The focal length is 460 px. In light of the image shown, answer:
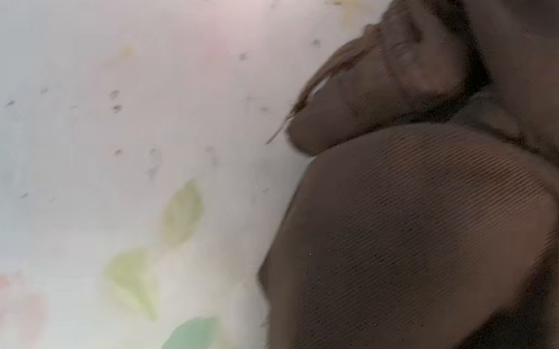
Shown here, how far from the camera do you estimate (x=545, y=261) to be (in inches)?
5.49

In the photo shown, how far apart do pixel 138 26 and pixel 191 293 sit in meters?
0.120

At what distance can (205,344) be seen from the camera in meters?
0.218

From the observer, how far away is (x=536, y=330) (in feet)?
0.449

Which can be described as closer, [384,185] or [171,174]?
[384,185]

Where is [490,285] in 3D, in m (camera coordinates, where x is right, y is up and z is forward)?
(0.068, -0.034, 0.136)

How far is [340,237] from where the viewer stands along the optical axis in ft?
0.503

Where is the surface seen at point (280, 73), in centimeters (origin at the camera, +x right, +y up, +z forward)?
(0.3, 4.7, 24.2)

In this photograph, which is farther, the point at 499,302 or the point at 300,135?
the point at 300,135

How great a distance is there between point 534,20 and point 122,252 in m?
0.191

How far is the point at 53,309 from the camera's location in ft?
0.731

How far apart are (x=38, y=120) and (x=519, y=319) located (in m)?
0.217

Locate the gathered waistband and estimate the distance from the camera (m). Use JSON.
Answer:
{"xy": [406, 62], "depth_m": 0.172}

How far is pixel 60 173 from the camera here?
9.23 inches

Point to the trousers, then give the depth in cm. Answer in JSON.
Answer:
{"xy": [547, 212], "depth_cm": 13.3}

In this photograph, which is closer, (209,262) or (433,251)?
(433,251)

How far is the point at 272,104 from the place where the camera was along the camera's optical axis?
0.239 m

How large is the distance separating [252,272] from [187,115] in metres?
0.076

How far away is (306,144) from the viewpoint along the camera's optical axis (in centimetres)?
19.8
